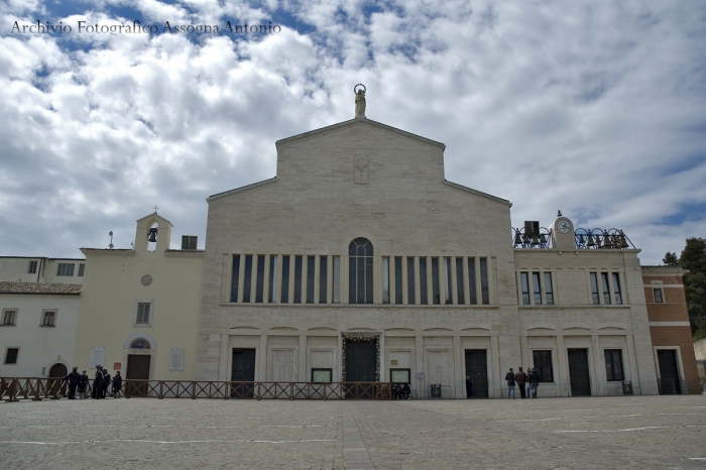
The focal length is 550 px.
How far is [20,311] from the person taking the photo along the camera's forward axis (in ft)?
109

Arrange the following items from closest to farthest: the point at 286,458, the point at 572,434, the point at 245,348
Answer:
the point at 286,458 < the point at 572,434 < the point at 245,348

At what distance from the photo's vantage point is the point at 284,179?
34.3 metres

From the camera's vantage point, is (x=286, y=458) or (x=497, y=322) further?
(x=497, y=322)

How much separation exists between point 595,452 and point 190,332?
27.2 metres

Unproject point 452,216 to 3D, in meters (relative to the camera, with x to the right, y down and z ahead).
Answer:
(6.15, -1.15, 34.12)

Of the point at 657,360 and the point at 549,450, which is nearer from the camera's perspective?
the point at 549,450

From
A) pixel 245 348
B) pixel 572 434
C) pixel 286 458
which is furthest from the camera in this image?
pixel 245 348

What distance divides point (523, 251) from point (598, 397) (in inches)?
370

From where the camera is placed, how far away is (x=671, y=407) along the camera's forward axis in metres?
18.5

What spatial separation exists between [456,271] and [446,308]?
7.87ft

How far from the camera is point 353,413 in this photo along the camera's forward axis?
1830 centimetres

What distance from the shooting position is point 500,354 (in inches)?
1260

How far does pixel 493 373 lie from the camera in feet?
104

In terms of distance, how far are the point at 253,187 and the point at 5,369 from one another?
17942 mm

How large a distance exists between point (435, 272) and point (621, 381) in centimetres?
1260

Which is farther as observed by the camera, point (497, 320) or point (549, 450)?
point (497, 320)

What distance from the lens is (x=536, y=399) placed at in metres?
27.6

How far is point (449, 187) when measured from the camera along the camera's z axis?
34594mm

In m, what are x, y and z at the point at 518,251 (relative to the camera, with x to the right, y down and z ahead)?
(10.25, 1.03, 34.06)

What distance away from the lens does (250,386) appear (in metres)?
30.7

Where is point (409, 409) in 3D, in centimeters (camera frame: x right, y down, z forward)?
(204, 628, 1978)

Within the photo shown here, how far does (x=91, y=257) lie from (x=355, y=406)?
20.0 metres
